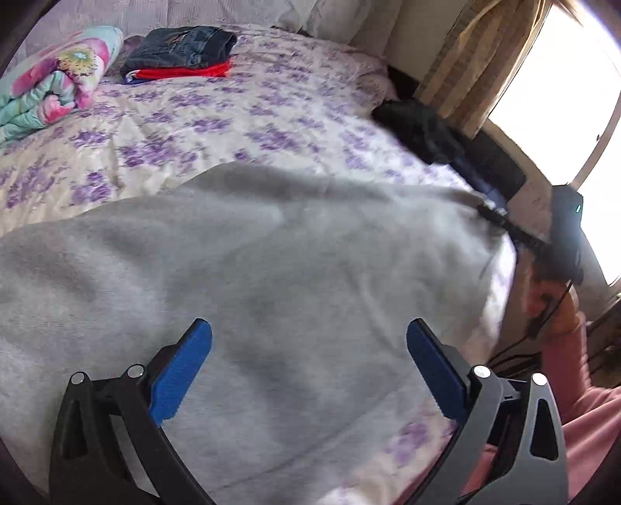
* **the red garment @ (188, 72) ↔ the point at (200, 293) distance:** 487 mm.
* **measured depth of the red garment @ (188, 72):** 337 mm.
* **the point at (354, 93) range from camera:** 641 mm.
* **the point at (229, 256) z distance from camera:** 152 mm.
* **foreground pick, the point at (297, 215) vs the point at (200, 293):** The point at (200, 293).
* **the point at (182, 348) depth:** 77 mm.
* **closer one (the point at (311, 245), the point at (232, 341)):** The point at (232, 341).
